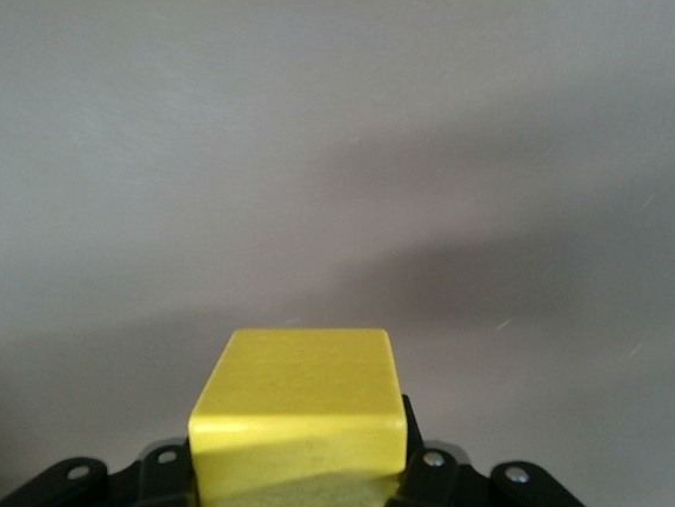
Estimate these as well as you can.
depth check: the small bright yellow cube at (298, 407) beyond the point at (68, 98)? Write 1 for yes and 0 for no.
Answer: 0
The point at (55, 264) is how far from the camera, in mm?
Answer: 281 mm.
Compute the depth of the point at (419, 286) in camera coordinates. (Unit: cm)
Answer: 27.9 cm.
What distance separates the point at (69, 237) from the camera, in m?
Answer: 0.276 m.
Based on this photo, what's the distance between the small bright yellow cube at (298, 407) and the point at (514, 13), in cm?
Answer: 23.1 cm.
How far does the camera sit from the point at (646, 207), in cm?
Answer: 26.1 cm.
